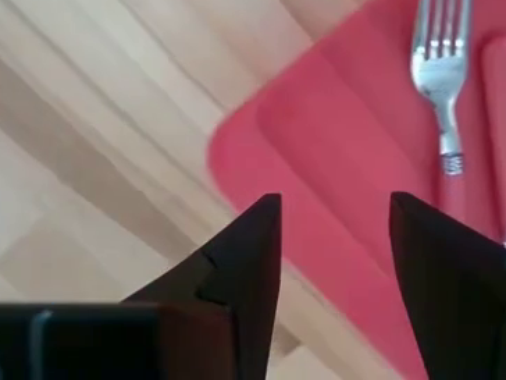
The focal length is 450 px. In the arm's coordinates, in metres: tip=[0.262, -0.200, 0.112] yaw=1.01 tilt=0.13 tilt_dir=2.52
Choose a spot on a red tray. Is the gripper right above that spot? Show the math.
Red tray: at (316, 159)
Where the gripper would land: (320, 116)
Gap right in the picture ≈ -0.001 m
Gap up in the picture ≈ -0.022 m
Picture right, in the arm's axes = (cos(yaw), sin(yaw)) = (cos(1.01), sin(1.01)) = (0.532, 0.847)
Picture up, in the arm's axes = (-sin(yaw), cos(yaw)) = (-0.847, 0.532)
Move = gap right * picture right + gap up * picture up = -0.001 * (0.532, 0.847) + (-0.022) * (-0.847, 0.532) = (0.018, -0.013) m
Target = tip + move = (0.262, -0.200) + (0.018, -0.013) = (0.280, -0.213) m
Length of the move = sqrt(0.018^2 + (-0.013)^2) = 0.022 m
Lined up (within 0.02 m)? 0.022 >= 0.02, so no
